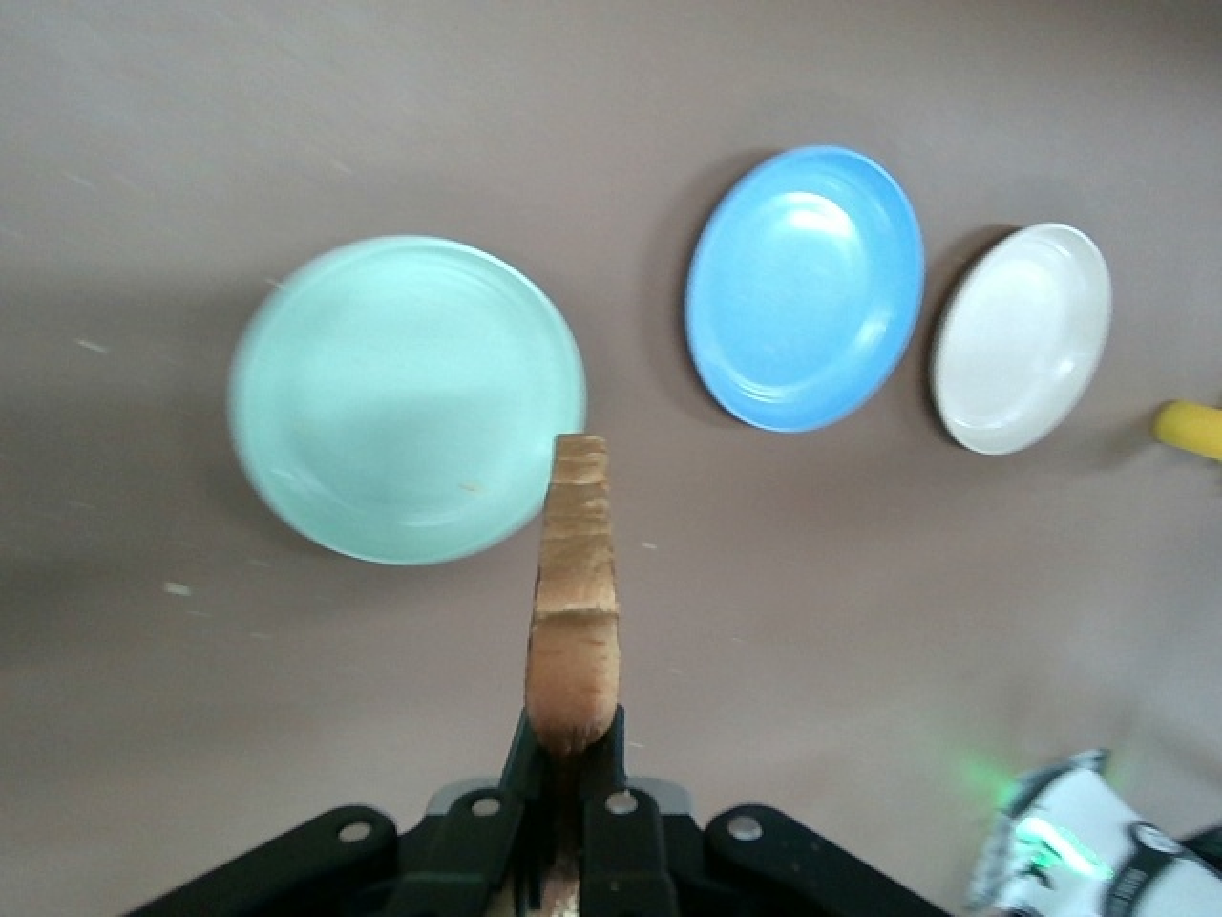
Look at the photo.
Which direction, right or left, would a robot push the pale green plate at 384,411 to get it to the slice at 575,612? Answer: right
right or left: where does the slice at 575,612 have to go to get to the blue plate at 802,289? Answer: right
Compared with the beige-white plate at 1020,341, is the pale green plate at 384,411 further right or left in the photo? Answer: left
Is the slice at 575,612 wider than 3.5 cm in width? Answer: no
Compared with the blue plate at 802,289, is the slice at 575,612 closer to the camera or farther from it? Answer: closer
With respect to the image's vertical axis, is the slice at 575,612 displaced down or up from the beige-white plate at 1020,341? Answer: down
